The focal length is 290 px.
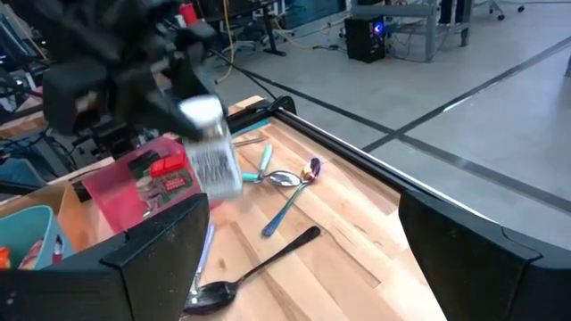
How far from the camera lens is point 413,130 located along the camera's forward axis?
2120 millimetres

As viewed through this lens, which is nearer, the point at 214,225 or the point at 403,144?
the point at 214,225

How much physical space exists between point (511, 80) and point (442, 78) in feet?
1.729

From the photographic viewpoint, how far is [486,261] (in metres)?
0.072

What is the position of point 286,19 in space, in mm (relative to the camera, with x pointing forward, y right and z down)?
(5442, 66, -2624)

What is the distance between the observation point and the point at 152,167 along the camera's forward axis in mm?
508

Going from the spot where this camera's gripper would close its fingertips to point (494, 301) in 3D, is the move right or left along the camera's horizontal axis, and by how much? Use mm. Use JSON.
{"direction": "right", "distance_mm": 41}

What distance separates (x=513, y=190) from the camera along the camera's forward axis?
4.860ft

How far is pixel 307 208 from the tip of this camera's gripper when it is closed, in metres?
0.359

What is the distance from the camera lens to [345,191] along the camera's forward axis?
474 millimetres

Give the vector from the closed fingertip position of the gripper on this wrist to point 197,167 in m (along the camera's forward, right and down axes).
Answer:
(0.182, -0.096, -0.010)

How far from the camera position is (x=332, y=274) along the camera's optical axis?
35.8cm

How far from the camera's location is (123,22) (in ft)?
0.813

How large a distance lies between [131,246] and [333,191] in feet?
1.417

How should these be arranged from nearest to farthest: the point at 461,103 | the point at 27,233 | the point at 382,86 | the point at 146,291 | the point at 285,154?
the point at 146,291 → the point at 27,233 → the point at 285,154 → the point at 461,103 → the point at 382,86

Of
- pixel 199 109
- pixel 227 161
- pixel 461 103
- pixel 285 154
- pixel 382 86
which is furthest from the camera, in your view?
pixel 382 86

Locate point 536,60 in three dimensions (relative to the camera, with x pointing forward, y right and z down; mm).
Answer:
(2615, 2306, -897)

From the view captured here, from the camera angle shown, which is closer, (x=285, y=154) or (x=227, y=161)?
(x=227, y=161)

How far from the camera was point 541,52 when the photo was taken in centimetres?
272.2

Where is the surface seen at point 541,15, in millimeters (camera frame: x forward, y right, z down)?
(3505, 3139, -1742)

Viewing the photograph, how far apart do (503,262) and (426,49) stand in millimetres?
3598

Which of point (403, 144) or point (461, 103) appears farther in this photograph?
point (461, 103)

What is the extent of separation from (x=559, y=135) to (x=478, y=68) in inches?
48.55

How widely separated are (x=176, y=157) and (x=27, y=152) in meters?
1.513

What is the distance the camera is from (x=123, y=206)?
58.0cm

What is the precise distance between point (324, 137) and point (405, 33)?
3.309 meters

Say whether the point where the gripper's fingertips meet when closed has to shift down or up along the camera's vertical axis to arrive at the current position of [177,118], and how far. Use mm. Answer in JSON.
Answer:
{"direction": "up", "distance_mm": 54}
